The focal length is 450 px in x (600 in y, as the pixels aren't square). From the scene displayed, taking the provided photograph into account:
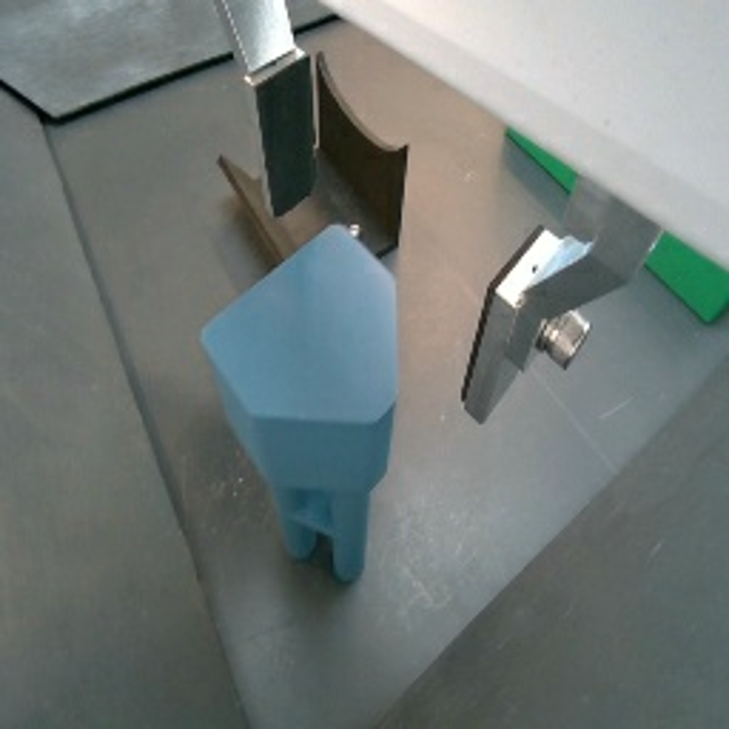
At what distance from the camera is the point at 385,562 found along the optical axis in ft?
0.872

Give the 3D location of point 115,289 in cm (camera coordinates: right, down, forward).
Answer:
(-19.4, -4.5, 35.5)

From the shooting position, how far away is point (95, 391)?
27.9 cm

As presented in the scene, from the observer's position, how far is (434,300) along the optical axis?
356mm

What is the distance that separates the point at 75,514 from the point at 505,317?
0.223m

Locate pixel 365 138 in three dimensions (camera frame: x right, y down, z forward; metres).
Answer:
(0.008, -0.135, 0.353)

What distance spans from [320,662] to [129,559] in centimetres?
10.9

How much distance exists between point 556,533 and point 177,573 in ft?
0.737

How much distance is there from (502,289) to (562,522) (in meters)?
0.211

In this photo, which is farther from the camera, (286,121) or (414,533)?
(414,533)

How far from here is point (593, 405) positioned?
0.316 meters

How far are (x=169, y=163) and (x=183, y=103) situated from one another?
0.077m

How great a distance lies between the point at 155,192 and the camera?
1.335 feet

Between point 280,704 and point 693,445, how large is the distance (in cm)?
26.9

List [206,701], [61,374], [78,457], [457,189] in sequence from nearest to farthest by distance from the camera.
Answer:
[206,701], [78,457], [61,374], [457,189]

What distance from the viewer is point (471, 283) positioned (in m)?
0.365

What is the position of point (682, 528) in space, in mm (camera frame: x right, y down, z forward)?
(169, 64, 228)

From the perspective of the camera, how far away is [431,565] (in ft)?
0.870

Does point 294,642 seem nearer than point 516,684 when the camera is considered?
No

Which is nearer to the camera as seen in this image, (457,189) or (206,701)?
(206,701)

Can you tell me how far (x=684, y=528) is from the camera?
22.7cm

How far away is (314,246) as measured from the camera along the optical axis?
0.545ft

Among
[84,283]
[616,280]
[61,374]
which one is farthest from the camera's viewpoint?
[84,283]
